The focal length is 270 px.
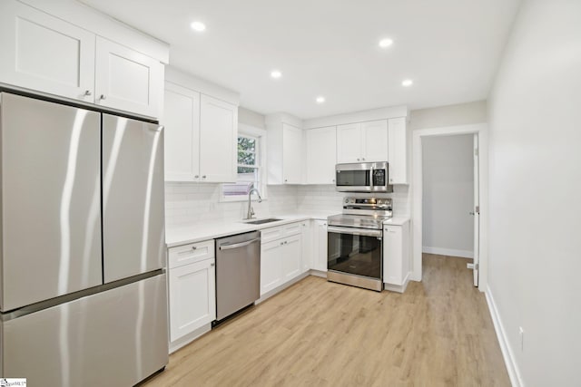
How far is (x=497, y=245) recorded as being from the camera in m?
2.80

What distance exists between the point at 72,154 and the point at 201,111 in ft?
4.92

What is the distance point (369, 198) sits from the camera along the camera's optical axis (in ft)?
14.2

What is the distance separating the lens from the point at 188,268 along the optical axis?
7.77ft

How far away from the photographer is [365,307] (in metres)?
3.16

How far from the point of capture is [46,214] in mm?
1484

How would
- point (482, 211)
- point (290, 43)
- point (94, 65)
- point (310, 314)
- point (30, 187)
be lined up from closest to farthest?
point (30, 187)
point (94, 65)
point (290, 43)
point (310, 314)
point (482, 211)

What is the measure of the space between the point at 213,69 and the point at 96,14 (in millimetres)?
1052

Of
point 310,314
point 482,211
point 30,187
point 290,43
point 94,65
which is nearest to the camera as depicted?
point 30,187

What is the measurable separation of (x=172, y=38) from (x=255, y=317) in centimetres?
275

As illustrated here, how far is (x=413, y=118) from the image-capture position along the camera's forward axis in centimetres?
404

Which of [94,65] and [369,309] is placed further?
[369,309]

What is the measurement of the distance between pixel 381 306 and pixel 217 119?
9.56 feet

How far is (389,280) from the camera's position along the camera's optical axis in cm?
362

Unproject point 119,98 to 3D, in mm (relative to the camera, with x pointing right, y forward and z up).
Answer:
(-1203, 1889, 670)

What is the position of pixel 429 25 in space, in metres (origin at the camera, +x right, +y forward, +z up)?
(1.02, 1.96, 1.22)

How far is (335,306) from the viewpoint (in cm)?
319

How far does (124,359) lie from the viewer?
5.95 ft

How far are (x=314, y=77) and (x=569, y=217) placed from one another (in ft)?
7.94

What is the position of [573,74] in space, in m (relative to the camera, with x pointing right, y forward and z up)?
(1.09, 1.03, 0.46)

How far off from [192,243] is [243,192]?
5.39 feet

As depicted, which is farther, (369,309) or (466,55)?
(369,309)

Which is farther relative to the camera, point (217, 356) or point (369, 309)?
point (369, 309)
